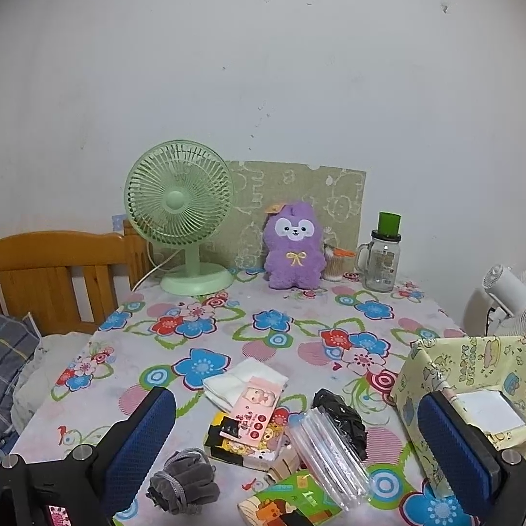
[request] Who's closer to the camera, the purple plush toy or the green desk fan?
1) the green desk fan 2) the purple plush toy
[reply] 1) the green desk fan
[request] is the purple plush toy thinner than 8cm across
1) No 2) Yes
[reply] 1) No
